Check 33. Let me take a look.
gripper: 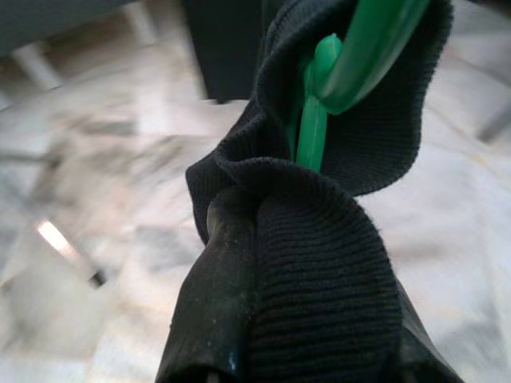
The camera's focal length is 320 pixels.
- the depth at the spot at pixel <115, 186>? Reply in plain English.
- Somewhere near 86.4 centimetres.
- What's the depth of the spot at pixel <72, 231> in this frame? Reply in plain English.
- Roughly 82.2 centimetres.
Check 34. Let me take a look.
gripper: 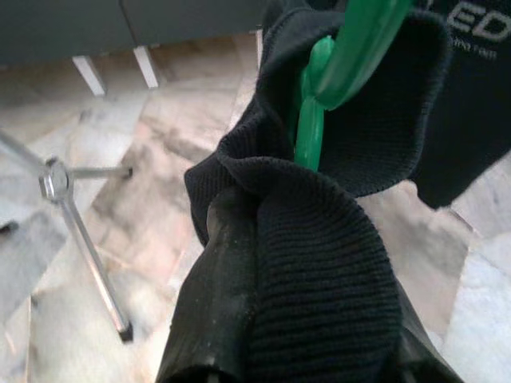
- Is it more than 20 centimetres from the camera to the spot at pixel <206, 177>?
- No
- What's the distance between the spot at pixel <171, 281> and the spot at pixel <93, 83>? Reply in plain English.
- That's roughly 67.2 centimetres.
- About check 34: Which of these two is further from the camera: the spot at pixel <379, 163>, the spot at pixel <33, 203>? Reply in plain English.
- That would be the spot at pixel <33, 203>.
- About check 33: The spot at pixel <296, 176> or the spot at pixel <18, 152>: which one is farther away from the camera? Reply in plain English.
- The spot at pixel <18, 152> is farther.
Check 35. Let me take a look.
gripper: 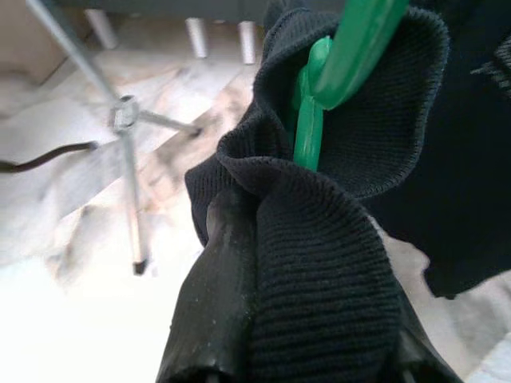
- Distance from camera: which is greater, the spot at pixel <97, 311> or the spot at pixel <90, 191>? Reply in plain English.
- The spot at pixel <90, 191> sits farther back.
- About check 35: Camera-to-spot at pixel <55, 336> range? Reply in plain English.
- Approximately 69.1 centimetres.
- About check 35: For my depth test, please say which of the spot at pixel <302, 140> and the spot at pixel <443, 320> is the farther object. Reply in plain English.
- The spot at pixel <443, 320>.
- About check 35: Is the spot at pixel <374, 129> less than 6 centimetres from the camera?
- No
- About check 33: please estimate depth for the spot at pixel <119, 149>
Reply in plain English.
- Its depth is about 91.7 centimetres.
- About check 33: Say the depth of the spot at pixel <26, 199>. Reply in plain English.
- It's about 87.3 centimetres away.
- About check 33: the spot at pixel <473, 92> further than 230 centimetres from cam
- No
